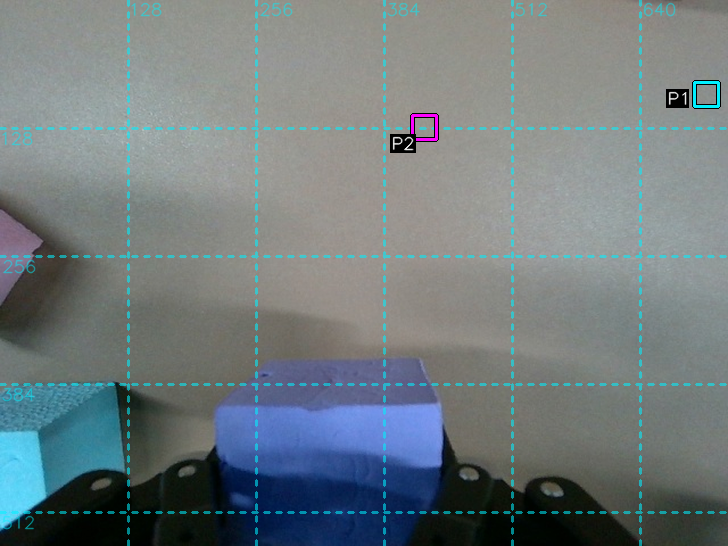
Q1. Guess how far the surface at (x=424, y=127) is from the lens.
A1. 0.226 m

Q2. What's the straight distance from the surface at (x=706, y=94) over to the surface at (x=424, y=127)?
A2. 0.144 m

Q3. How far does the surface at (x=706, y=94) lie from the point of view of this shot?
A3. 0.222 m

